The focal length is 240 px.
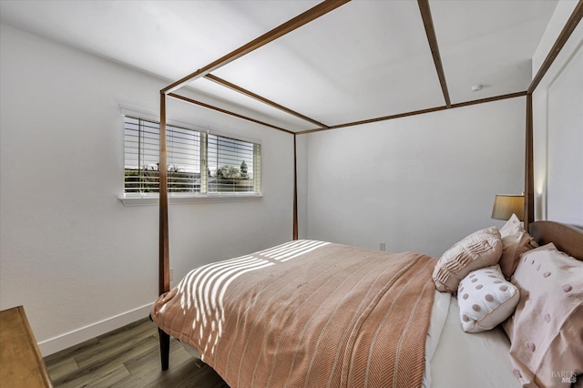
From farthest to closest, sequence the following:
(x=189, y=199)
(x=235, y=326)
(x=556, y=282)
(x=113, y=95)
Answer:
(x=189, y=199), (x=113, y=95), (x=235, y=326), (x=556, y=282)

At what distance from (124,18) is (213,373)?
2.49 m

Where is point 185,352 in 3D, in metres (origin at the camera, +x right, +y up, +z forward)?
(-0.83, -1.24, 1.88)

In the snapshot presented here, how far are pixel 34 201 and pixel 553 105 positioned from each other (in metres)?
3.70

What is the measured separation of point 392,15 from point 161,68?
200cm

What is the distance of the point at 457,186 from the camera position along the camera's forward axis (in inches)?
122

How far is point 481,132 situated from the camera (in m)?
2.96

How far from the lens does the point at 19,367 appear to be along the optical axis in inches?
28.3

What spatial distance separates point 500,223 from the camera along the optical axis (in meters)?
2.94

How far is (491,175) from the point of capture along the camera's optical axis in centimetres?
291

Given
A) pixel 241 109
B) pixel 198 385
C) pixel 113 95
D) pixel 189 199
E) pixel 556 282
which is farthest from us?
pixel 241 109

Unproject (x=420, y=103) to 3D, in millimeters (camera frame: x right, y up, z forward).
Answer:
(1662, 1169, 3090)

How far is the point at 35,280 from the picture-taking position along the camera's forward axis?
1.80 metres

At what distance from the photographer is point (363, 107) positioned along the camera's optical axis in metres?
3.23

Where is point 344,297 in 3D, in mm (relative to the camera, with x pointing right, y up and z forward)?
(285, -554, 1283)

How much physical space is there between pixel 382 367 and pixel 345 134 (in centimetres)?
363

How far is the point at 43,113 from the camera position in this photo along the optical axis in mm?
1818

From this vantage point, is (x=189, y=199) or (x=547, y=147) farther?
(x=189, y=199)

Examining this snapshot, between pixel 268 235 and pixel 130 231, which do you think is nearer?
pixel 130 231

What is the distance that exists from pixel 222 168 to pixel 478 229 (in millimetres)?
3333

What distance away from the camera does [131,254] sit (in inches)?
89.7

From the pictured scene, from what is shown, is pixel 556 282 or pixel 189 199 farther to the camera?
pixel 189 199

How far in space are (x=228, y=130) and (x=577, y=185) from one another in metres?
3.10
